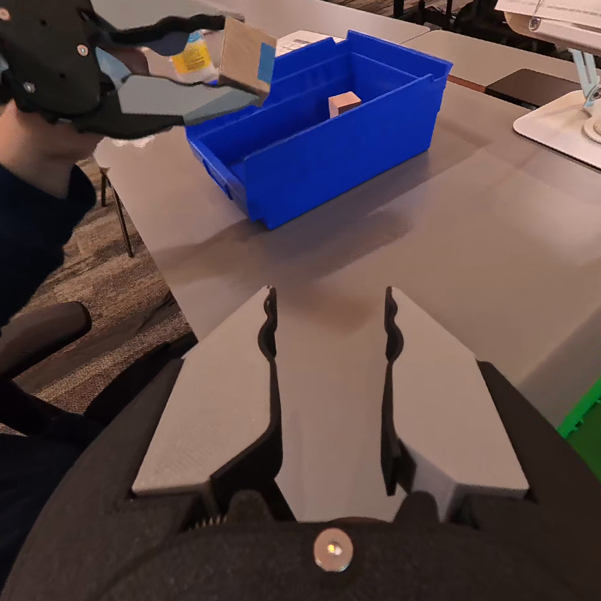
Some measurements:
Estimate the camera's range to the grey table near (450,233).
The camera is 36.7 cm from the grey table near (450,233).

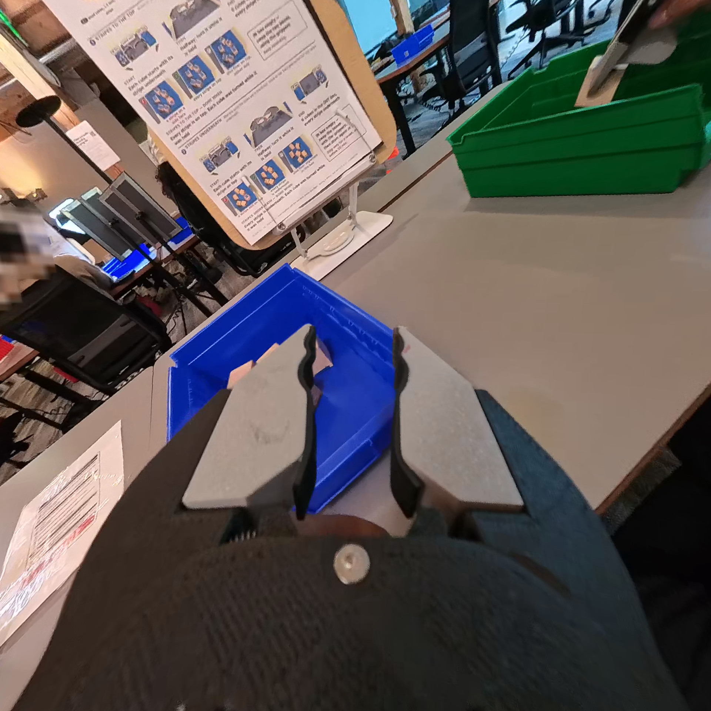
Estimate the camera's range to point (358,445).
The camera is 23.9 cm from point (358,445).

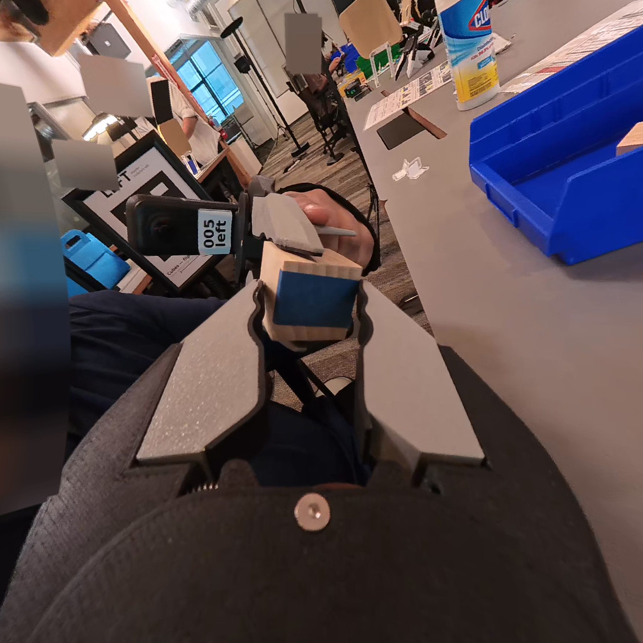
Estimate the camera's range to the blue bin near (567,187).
The camera is 22.4 cm from the blue bin near (567,187).

